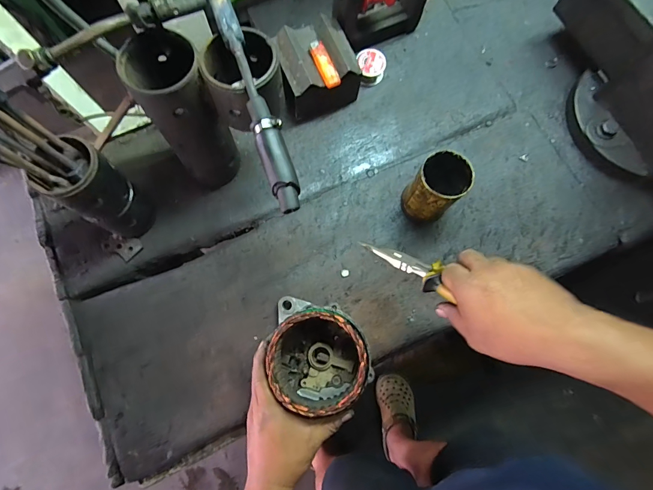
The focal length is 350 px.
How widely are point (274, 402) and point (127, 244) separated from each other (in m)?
0.35

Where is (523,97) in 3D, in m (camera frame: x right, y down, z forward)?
(0.370, -0.277, 0.663)

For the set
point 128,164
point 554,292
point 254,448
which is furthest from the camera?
point 128,164

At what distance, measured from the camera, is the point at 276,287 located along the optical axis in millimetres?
574

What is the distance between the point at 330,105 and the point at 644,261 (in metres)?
0.68

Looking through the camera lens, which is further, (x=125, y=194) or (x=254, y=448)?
(x=125, y=194)

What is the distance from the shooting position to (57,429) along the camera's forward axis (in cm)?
126.9

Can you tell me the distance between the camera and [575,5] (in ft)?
2.00

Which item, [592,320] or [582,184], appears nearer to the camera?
[592,320]

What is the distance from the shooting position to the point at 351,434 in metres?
1.18

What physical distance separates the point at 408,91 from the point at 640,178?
413 millimetres

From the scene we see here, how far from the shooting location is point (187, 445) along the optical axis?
513 millimetres

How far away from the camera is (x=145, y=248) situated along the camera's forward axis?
0.57 metres

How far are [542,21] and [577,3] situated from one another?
0.10 metres

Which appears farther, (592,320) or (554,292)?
(554,292)

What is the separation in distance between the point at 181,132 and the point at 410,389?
117.5cm

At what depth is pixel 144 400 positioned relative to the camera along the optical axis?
20.59 inches

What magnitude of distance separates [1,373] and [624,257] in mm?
2072

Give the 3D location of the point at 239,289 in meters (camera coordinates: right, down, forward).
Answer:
(-0.141, 0.072, 0.571)

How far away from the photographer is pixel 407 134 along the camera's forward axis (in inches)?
25.03

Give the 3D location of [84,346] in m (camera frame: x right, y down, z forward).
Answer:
(-0.362, 0.152, 0.529)

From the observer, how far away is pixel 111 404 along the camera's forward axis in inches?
20.32

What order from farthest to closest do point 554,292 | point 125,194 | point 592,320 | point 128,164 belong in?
point 128,164, point 125,194, point 554,292, point 592,320
